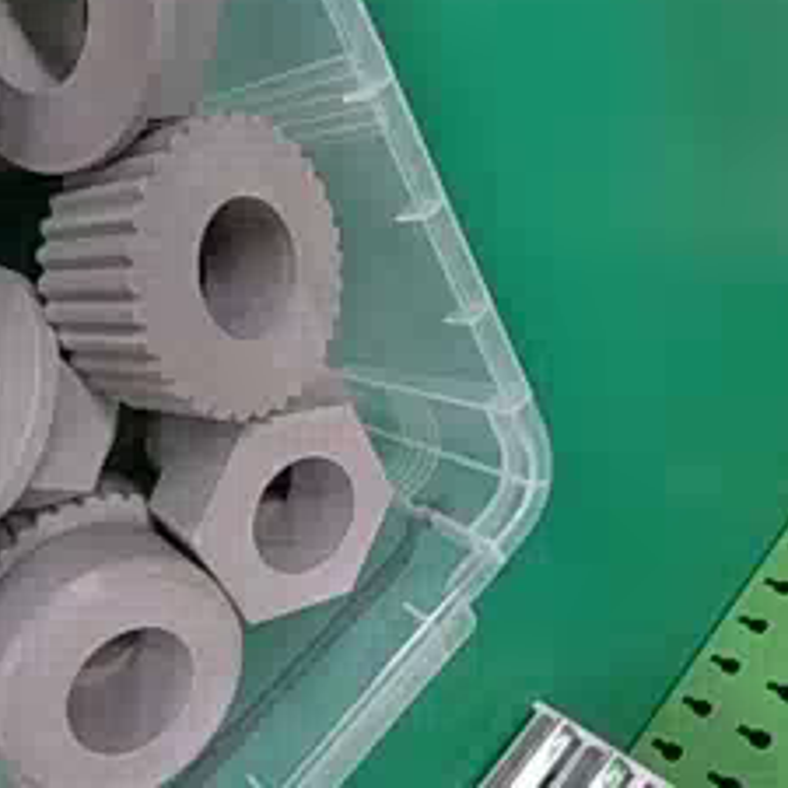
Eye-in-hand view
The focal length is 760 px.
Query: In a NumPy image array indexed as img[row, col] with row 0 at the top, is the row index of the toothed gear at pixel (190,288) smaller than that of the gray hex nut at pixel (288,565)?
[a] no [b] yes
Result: b
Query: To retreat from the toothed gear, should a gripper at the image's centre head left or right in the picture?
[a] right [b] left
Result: a
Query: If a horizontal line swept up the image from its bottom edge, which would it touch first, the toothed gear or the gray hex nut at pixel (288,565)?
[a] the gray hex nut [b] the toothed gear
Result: a
